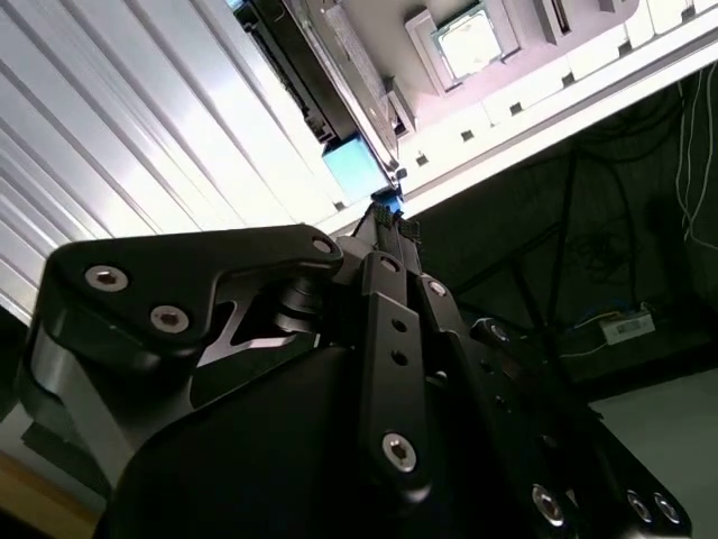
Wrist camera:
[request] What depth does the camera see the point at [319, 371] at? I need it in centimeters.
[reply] 8.3 cm
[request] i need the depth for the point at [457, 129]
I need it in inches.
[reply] 13.5 in
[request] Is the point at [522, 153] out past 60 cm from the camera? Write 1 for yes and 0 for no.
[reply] 0
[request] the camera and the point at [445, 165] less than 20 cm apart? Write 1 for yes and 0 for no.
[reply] 0
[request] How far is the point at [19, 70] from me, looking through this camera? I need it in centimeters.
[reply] 33.6 cm
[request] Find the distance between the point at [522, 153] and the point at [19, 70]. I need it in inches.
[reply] 15.5 in
